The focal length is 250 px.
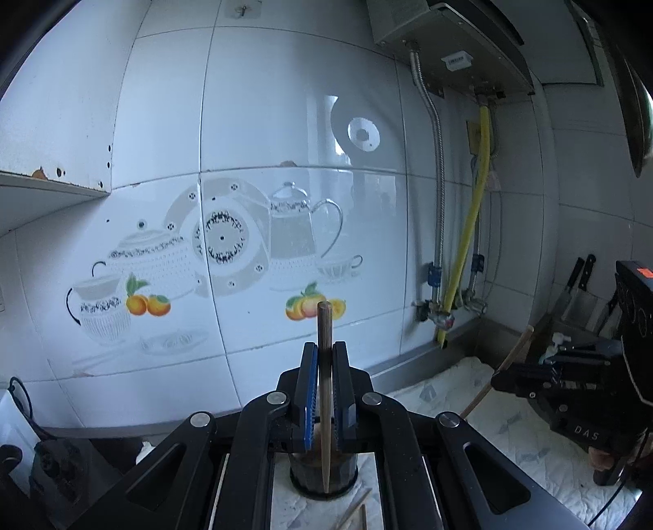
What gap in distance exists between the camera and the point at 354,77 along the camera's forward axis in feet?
1.01

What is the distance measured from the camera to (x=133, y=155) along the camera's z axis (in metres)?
0.21

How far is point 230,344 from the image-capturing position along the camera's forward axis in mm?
334

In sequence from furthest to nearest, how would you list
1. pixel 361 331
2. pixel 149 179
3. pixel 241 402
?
pixel 361 331, pixel 241 402, pixel 149 179

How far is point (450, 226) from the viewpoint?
483mm

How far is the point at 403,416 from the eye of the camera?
7.0cm

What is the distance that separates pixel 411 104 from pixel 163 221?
18.15 inches

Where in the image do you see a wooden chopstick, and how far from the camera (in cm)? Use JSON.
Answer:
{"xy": [325, 391], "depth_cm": 11.9}

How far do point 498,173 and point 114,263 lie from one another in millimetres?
803

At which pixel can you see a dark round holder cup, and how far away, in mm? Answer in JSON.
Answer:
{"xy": [345, 475], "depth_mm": 286}

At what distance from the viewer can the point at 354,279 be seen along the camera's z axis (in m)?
0.40

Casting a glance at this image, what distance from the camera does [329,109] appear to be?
308mm

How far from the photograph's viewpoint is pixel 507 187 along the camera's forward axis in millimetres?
485

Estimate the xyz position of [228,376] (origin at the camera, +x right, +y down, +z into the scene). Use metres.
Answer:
(-0.150, 0.142, 0.344)

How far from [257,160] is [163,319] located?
24.2 cm

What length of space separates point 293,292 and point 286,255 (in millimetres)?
57

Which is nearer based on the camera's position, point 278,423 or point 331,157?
point 278,423

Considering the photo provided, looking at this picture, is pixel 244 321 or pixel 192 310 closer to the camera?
pixel 192 310

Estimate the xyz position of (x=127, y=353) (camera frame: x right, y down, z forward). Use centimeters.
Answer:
(-28.1, 9.9, 26.1)
